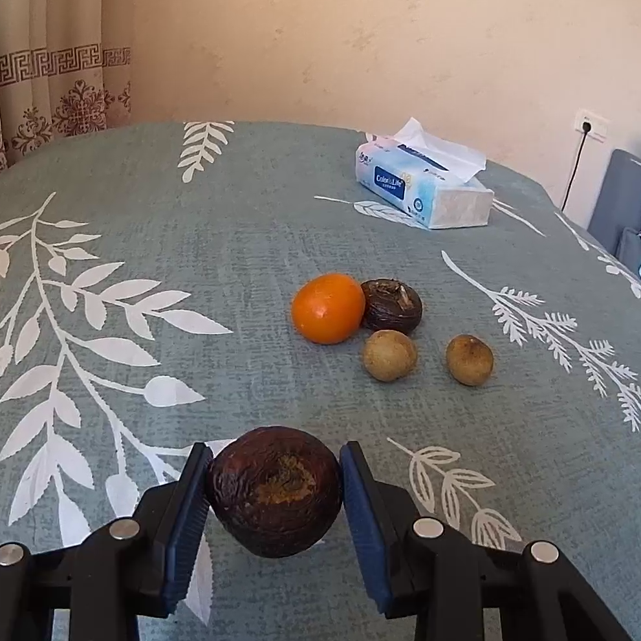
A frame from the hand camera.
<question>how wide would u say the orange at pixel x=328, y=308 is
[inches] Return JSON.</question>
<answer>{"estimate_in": 1.6}</answer>
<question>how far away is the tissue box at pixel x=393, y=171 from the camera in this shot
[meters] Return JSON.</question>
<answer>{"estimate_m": 0.342}</answer>
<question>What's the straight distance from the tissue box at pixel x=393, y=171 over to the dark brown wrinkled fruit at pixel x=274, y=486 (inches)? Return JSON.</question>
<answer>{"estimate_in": 13.3}</answer>
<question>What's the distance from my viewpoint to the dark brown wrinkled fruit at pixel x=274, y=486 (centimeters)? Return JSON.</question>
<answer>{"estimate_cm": 10.0}</answer>
